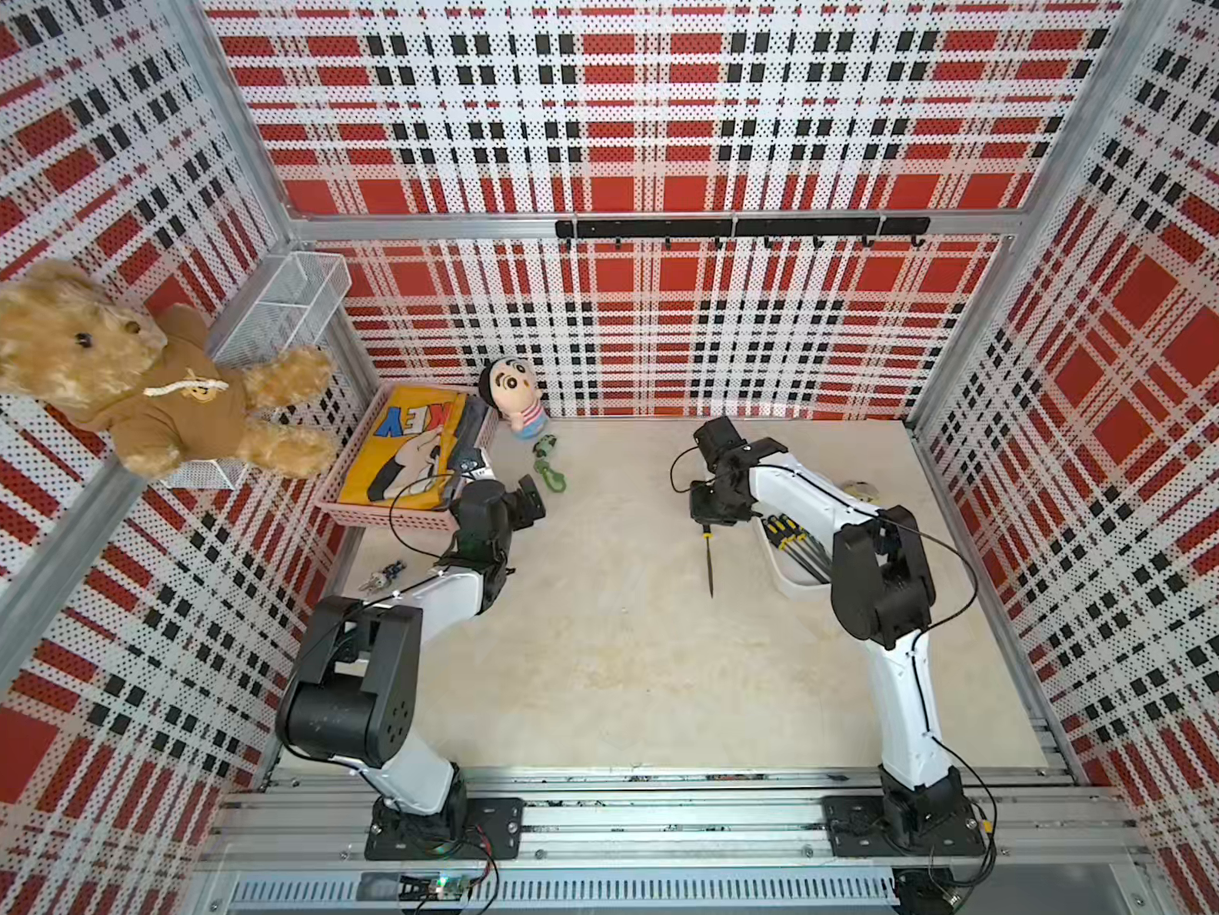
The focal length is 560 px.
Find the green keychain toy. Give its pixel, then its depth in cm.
(556, 481), 114.0 cm
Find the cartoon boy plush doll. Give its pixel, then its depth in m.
(513, 386), 1.103 m
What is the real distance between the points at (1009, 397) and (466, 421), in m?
1.013
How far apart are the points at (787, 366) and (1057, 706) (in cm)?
75.2
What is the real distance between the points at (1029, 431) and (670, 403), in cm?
67.4
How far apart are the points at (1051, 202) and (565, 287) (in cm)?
79.5
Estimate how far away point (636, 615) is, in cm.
95.5
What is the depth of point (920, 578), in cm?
60.5
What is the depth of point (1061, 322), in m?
0.873
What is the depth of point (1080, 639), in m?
0.837
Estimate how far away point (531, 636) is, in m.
0.933
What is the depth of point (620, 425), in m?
1.274
